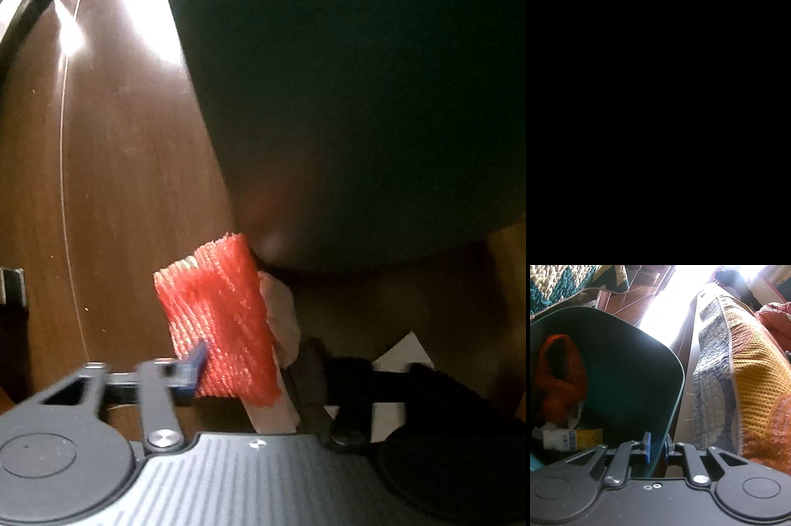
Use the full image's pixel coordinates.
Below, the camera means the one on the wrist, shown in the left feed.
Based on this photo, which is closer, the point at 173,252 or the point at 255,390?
the point at 255,390

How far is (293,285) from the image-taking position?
0.659 ft

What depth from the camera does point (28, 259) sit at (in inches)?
8.00

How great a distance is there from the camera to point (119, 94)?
232 millimetres

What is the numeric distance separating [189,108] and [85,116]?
4.01 inches

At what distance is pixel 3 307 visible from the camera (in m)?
0.175

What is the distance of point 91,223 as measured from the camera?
209mm

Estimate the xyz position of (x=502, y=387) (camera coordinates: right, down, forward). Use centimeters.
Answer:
(19.9, 10.1, 18.8)

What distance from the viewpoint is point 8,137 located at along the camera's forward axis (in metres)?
0.226

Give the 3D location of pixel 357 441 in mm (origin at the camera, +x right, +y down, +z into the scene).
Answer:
(21, 38, 58)

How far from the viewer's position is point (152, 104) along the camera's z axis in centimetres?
22.8

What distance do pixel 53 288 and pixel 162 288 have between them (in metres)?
0.112

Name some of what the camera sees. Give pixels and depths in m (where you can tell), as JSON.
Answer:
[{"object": "brown wooden floor", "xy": [114, 181], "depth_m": 0.215}, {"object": "red foam mesh sleeve", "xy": [219, 314]}]

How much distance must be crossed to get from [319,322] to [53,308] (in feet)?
0.636

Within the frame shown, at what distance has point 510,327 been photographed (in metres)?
0.197

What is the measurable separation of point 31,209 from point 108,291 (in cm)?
11.2

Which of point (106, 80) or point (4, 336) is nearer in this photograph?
point (4, 336)

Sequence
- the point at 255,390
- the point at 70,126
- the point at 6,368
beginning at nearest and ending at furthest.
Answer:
the point at 255,390 < the point at 6,368 < the point at 70,126
